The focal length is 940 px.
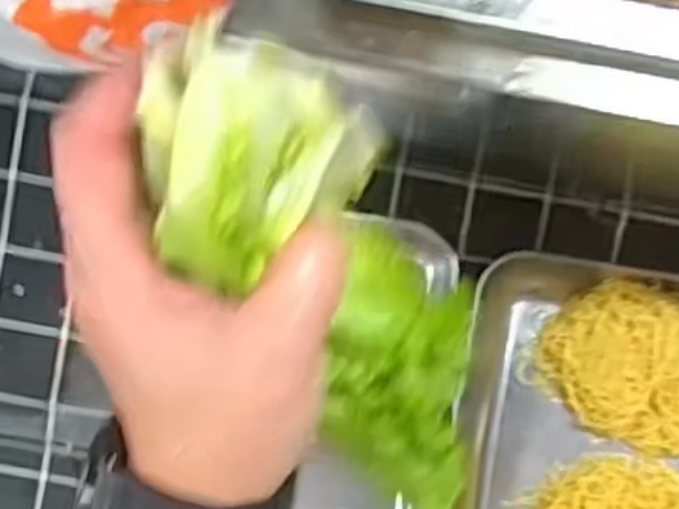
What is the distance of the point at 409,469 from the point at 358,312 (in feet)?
0.200

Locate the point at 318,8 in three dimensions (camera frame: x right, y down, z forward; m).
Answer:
(-0.007, -0.104, 0.422)

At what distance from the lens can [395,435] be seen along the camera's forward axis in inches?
12.59

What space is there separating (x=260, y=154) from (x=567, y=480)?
0.397 m

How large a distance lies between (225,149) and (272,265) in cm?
4.1

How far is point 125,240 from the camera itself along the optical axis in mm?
280

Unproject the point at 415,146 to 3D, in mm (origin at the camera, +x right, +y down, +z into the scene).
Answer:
(52, -70, 631)

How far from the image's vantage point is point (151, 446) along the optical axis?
28.9 cm

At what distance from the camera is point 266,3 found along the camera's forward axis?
419mm

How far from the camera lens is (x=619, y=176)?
0.607m

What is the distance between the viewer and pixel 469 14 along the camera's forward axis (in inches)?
14.92

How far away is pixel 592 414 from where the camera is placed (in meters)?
0.580

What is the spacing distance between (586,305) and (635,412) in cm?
7.6

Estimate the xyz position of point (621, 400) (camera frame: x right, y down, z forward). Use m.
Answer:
(0.175, 0.090, 0.564)

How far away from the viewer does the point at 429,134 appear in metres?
0.629

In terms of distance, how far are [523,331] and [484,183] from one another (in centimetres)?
10.1

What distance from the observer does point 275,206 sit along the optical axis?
28.7 cm
